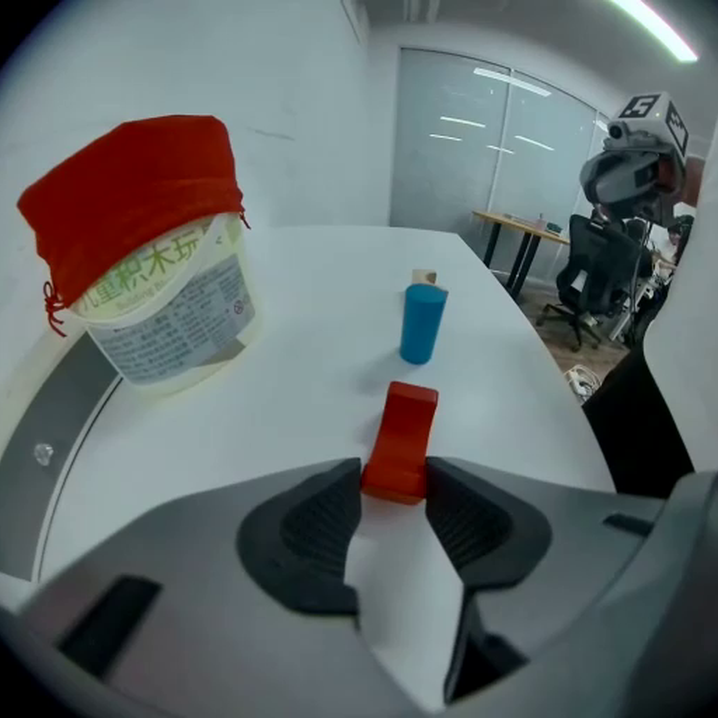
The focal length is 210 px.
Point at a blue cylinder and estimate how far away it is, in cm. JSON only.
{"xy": [424, 323], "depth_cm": 14.5}
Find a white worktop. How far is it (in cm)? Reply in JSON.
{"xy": [307, 394], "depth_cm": 14.6}
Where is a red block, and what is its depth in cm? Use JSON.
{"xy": [404, 428], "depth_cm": 12.1}
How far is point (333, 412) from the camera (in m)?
0.138
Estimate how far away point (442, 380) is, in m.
0.163
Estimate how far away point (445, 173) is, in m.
1.694
